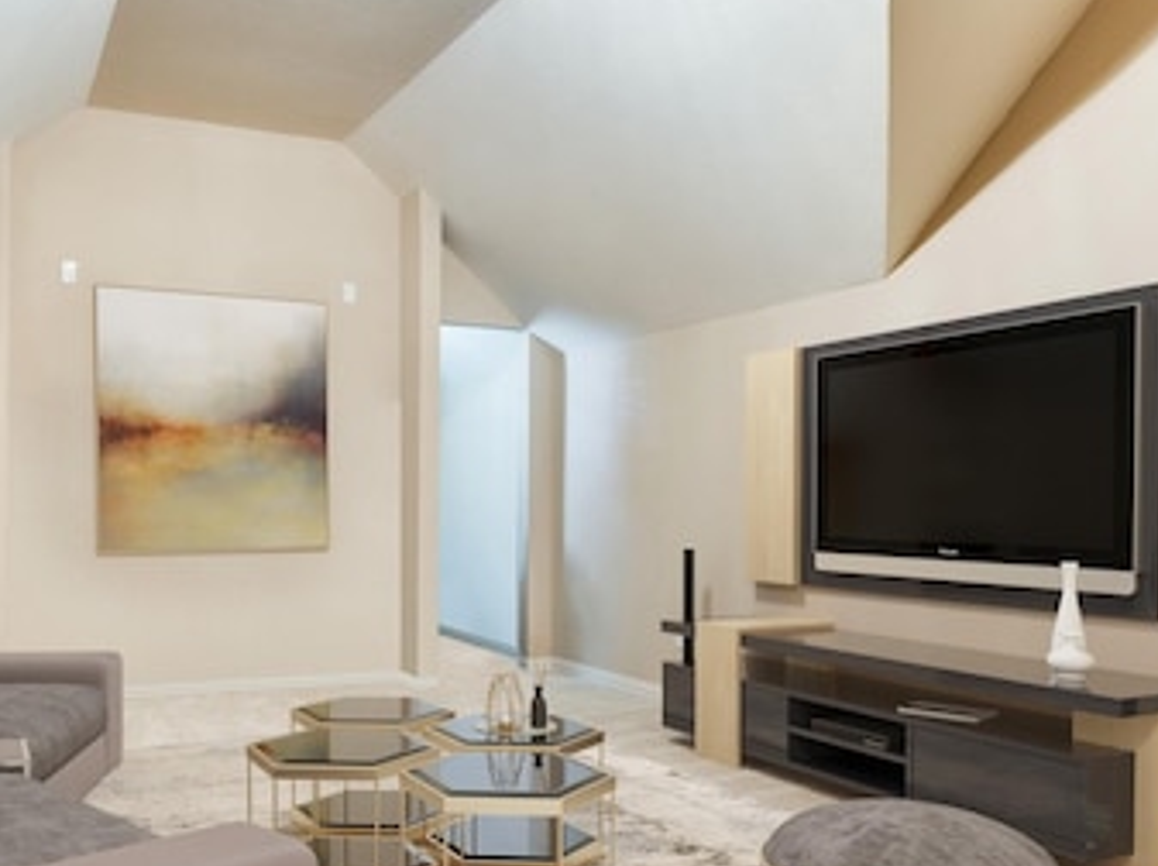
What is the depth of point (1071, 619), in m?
3.549
